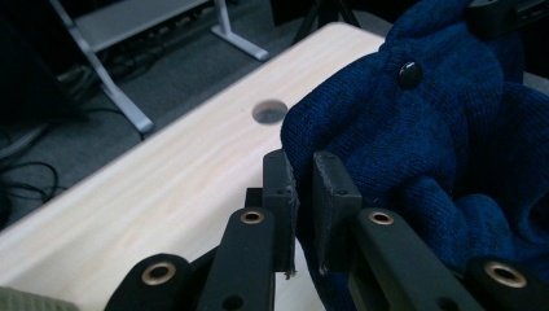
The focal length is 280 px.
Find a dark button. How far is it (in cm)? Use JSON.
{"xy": [409, 74], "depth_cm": 11.3}
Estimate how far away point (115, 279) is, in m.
0.265
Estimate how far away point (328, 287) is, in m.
0.092
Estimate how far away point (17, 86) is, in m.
1.200
